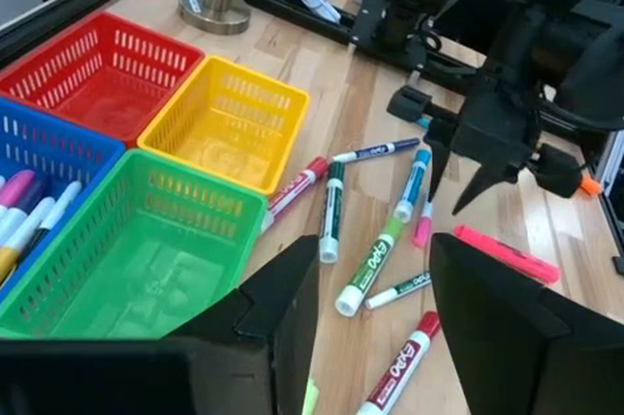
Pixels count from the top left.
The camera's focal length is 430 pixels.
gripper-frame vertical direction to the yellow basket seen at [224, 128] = down
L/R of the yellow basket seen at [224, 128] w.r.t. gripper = left
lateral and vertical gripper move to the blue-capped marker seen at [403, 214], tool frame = 54mm right, 127mm down
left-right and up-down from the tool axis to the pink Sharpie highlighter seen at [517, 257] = 178mm right, 176mm down
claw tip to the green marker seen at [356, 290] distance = 257mm
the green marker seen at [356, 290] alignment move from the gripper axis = 3mm right, 152mm down
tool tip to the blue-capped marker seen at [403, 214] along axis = 305mm
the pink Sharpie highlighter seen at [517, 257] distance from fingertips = 395mm
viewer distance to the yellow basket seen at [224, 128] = 453mm
